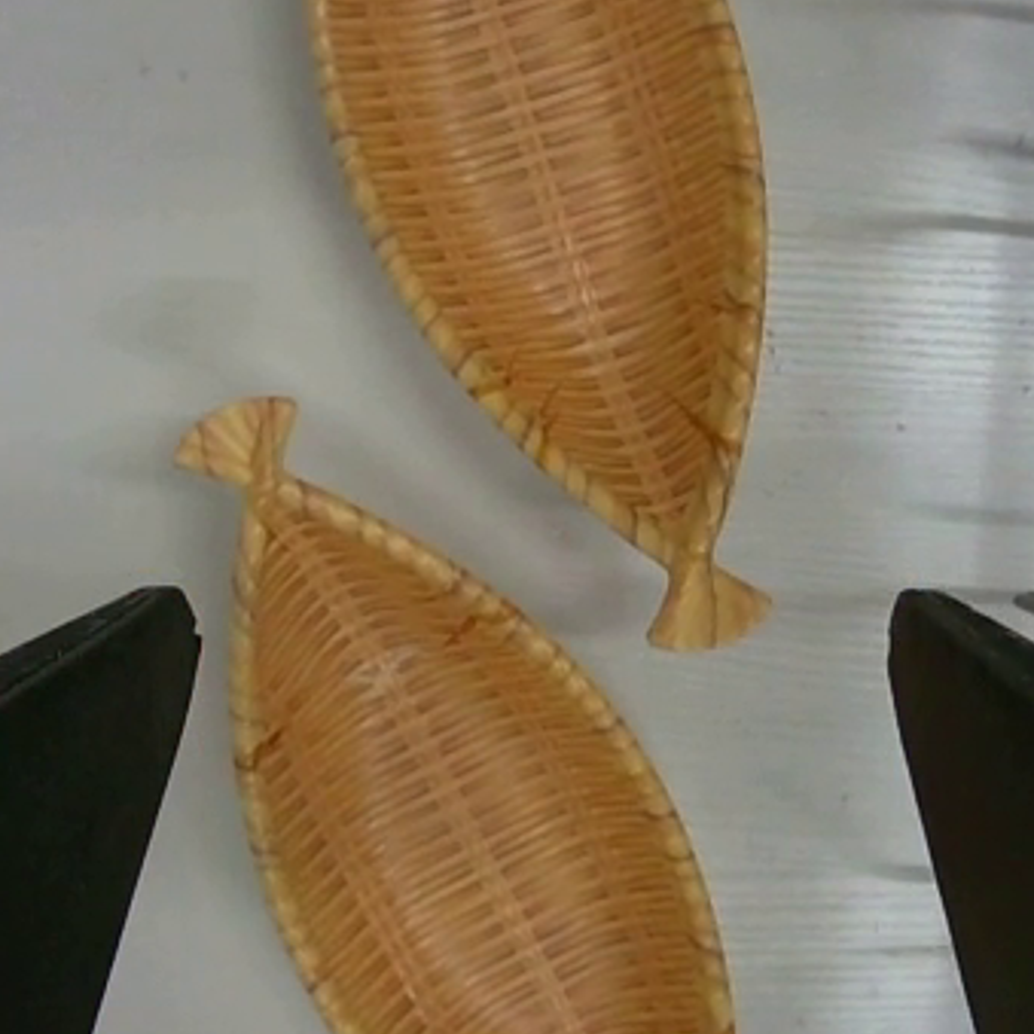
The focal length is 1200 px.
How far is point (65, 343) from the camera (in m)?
0.324
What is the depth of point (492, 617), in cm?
30.2
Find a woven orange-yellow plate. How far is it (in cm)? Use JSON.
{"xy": [529, 59], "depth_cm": 32.4}
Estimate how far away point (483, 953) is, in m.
0.336
